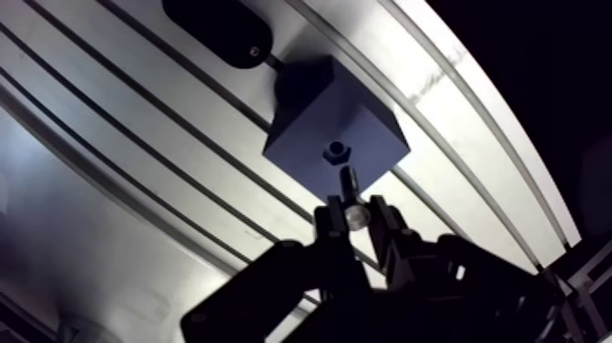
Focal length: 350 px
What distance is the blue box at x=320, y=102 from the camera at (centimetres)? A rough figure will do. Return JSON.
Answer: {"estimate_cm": 22}
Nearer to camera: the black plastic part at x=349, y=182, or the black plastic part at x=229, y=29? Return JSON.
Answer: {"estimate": "black plastic part at x=349, y=182"}
